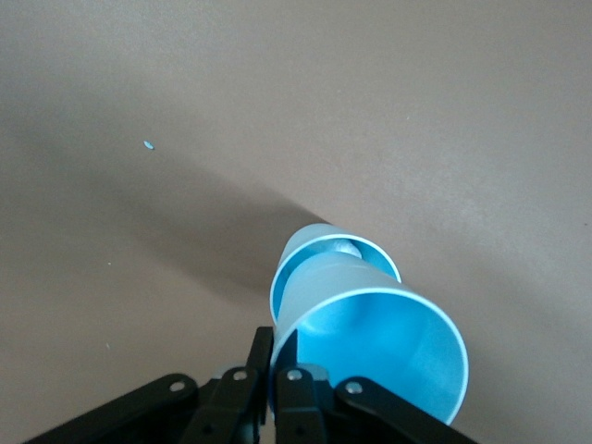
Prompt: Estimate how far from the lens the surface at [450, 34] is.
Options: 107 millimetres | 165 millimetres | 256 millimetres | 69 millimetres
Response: 256 millimetres

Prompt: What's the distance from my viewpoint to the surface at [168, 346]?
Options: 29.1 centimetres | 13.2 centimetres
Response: 29.1 centimetres

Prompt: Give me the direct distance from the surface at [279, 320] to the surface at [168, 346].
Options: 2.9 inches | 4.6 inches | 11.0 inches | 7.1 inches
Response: 7.1 inches

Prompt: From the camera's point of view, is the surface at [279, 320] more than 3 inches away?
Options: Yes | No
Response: Yes

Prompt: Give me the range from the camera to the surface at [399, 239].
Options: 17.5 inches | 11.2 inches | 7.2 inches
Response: 11.2 inches

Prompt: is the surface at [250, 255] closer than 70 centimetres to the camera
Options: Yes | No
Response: Yes

